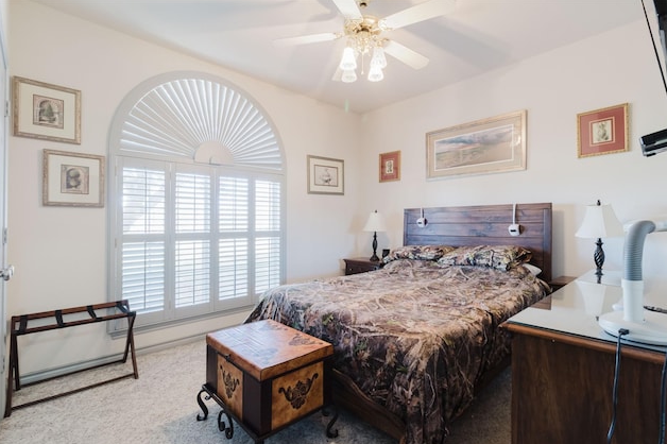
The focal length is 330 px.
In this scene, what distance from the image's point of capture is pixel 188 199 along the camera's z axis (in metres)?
3.23

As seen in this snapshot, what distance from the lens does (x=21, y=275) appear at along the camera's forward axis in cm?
241

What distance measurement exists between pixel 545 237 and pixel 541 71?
160cm

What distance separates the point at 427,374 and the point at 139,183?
284 centimetres

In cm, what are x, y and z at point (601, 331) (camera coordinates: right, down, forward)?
(83, 34, 100)

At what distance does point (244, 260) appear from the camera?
363cm

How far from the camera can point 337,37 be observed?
2315 millimetres

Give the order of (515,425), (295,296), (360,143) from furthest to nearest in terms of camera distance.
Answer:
(360,143) > (295,296) > (515,425)

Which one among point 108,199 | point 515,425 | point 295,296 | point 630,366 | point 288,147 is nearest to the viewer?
point 630,366

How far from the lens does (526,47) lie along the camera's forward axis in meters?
3.01

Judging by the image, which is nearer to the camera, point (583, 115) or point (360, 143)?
point (583, 115)

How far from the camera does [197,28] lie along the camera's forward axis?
2.74 metres

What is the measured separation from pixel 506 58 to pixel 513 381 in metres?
3.20

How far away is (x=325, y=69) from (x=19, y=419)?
11.8 feet

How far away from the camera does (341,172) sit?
4.59 meters

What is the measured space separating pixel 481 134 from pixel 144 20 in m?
3.36

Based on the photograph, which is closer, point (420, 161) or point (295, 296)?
point (295, 296)

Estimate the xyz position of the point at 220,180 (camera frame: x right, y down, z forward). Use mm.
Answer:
(-1190, -442, 3441)

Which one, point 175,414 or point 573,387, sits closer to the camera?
point 573,387

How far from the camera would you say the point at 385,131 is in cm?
453

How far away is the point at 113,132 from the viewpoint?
9.24 ft

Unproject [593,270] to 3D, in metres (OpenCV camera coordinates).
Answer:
(2.19, 0.41, 2.73)

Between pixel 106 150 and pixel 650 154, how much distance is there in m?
3.49
